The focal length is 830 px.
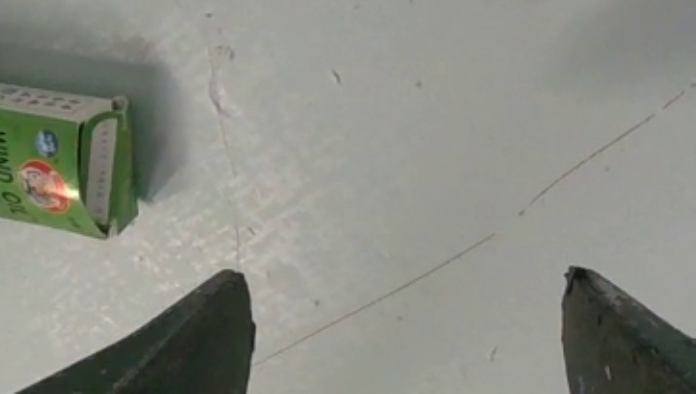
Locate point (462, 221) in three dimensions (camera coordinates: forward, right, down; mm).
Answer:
(193, 27, 6)

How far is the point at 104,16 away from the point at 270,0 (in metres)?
0.04

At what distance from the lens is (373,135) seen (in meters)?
0.19

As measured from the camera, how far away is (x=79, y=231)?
0.711 feet

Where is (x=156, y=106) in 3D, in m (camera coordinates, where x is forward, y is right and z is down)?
(0.210, -0.047, -0.023)

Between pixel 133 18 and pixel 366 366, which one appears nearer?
pixel 133 18

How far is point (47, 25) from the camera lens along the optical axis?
0.688 feet

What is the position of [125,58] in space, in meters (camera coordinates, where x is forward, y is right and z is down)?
(0.206, -0.054, -0.034)

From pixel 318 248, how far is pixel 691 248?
0.297ft

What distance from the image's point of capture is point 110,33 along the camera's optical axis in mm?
204

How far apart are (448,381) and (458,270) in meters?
0.04

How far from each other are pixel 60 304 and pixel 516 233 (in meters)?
0.15

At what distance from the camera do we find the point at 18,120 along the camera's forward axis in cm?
20.4

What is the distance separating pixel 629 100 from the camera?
0.16 metres

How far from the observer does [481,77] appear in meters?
0.17

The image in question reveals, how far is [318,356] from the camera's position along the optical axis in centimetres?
23.3

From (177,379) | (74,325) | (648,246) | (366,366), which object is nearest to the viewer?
(177,379)

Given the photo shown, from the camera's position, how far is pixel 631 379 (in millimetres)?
99

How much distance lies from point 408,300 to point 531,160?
53mm

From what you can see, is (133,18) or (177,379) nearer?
(177,379)

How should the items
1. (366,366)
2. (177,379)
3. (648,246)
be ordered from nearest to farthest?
1. (177,379)
2. (648,246)
3. (366,366)

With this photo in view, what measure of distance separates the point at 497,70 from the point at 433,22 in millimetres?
17

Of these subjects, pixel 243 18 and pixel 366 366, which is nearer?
pixel 243 18
